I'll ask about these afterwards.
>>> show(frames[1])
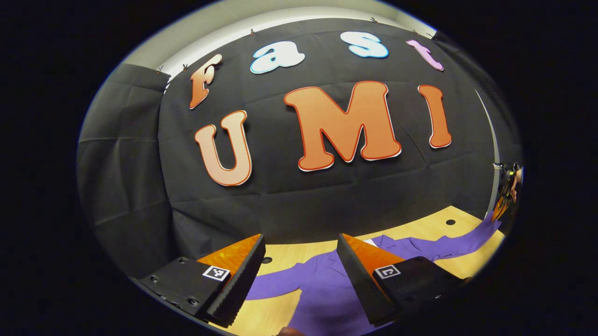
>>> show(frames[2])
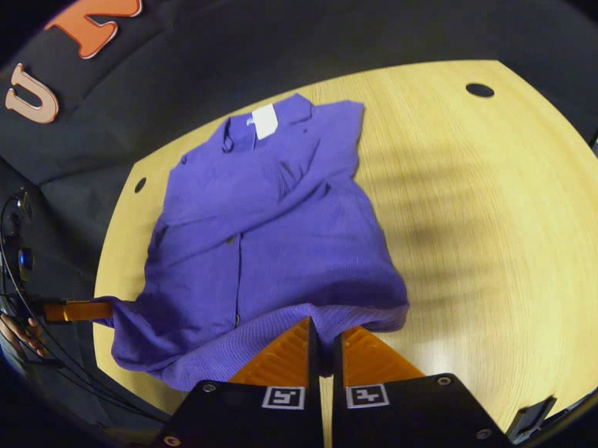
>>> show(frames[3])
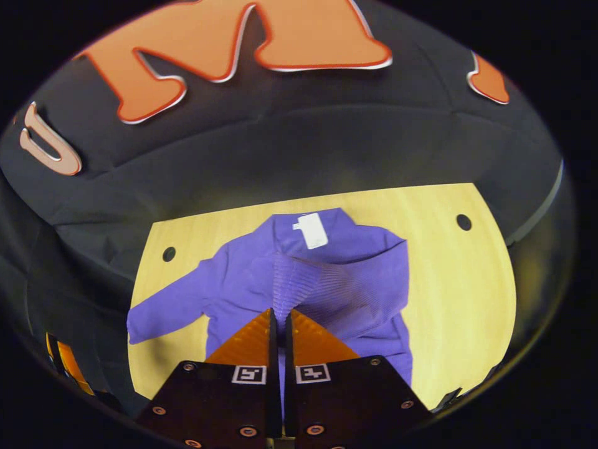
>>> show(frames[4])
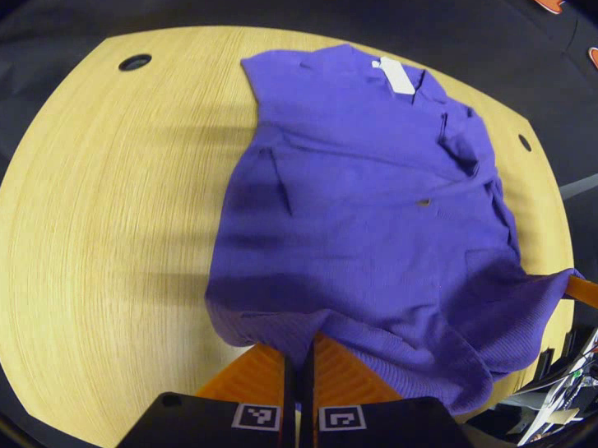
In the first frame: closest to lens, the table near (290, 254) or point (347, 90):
point (347, 90)
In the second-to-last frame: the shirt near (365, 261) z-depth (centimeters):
38.6
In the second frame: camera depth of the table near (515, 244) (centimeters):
18.7
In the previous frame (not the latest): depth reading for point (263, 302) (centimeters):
36.2
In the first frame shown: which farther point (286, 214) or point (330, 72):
point (286, 214)
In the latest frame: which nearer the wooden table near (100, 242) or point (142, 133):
wooden table near (100, 242)
